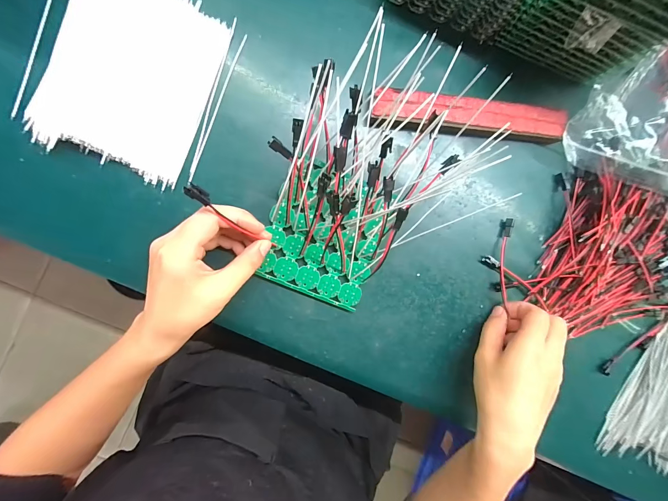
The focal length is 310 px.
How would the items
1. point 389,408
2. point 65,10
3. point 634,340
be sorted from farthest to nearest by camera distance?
1. point 389,408
2. point 634,340
3. point 65,10

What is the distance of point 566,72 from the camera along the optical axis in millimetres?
321

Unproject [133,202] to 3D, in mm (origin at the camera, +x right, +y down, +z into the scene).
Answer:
(-179, -42, 280)

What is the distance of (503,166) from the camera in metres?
0.320

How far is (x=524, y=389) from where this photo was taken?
0.261 m

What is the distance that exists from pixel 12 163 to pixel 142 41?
0.150 meters

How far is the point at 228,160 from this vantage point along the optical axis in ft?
0.954

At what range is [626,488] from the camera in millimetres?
355

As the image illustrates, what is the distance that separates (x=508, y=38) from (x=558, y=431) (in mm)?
422

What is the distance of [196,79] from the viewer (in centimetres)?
28.3

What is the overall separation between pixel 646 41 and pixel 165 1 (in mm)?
406

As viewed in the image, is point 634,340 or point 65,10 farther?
point 634,340

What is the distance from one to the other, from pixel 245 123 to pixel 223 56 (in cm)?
6.0

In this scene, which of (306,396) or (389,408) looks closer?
(306,396)

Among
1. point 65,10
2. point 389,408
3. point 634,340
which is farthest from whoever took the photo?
point 389,408

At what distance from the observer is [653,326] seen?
347mm

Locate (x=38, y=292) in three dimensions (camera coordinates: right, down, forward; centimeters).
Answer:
(-85.0, 12.1, 90.5)

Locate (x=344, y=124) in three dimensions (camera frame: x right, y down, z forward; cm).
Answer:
(0.8, -9.2, 23.0)

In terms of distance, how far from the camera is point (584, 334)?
13.43 inches

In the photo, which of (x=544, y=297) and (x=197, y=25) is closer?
(x=197, y=25)

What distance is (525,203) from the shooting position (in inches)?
12.94

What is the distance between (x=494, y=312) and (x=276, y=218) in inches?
9.34

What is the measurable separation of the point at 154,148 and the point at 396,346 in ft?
0.963
